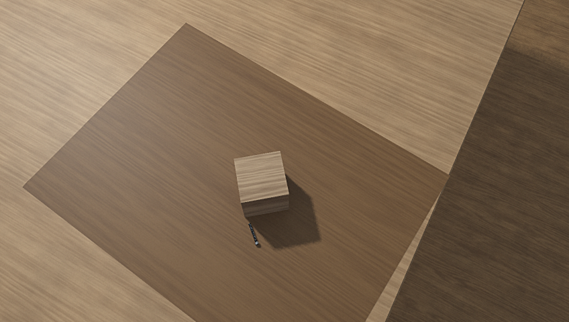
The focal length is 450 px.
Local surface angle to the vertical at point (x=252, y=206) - 0 deg
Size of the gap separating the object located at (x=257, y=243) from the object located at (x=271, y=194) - 9 millimeters
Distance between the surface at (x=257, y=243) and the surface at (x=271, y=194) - 62 millimeters
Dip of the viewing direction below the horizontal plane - 66 deg
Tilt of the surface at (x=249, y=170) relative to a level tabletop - 0 deg
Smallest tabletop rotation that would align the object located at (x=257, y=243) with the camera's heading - 22 deg
